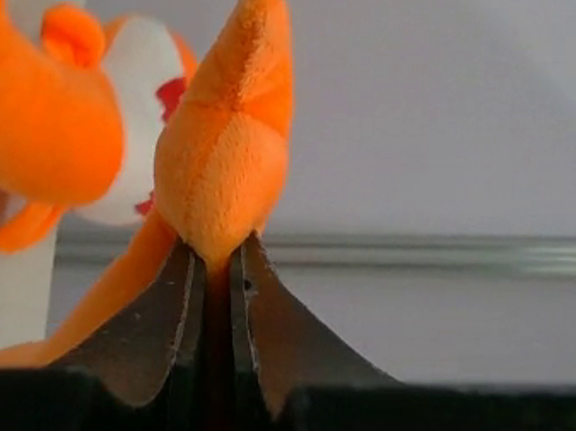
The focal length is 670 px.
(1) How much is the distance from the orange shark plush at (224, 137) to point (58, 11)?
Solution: 20.6 centimeters
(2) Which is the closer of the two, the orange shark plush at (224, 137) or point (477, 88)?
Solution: the orange shark plush at (224, 137)
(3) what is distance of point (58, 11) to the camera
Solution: 29.3 centimeters
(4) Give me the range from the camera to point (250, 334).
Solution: 9.0 centimeters
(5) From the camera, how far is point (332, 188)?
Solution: 68.9 centimeters
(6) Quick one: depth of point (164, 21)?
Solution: 57.5 centimeters
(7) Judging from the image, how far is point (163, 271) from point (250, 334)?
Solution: 3.1 centimeters
